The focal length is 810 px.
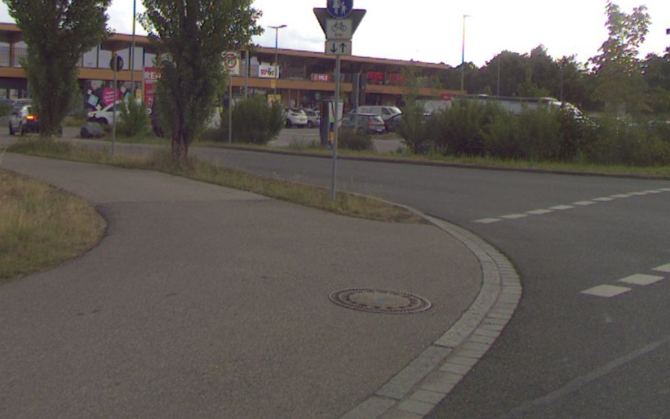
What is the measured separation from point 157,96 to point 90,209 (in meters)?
7.29

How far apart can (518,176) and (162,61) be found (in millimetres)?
8111

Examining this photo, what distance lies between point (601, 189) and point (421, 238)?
7166mm

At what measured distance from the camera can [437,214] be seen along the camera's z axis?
11783 millimetres

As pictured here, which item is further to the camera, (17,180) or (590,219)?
(17,180)

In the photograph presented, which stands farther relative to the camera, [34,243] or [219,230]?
[219,230]

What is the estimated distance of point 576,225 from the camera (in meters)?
10.9

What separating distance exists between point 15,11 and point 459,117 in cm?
1518

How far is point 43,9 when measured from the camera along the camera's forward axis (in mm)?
21377

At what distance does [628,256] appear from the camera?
8584 mm

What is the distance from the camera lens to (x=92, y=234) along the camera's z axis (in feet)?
27.8

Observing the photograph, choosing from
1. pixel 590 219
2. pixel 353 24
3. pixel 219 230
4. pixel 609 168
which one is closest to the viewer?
pixel 219 230

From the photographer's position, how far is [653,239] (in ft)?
31.5

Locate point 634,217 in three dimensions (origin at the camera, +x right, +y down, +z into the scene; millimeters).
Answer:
(3993, 64, 11647)

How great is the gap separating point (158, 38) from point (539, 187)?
8180 mm

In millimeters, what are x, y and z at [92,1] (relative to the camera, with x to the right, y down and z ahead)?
(-7075, -5810, 22633)

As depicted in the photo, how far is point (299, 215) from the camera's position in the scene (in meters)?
10.6

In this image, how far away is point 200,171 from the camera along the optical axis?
15882 millimetres

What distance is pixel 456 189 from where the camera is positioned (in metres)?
15.3

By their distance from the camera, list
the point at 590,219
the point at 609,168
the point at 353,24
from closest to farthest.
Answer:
the point at 590,219, the point at 353,24, the point at 609,168

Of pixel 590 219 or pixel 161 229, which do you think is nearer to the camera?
pixel 161 229

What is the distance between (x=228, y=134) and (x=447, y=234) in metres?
22.6

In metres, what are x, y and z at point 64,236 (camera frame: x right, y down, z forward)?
(-2.81, 0.28, 8.20)
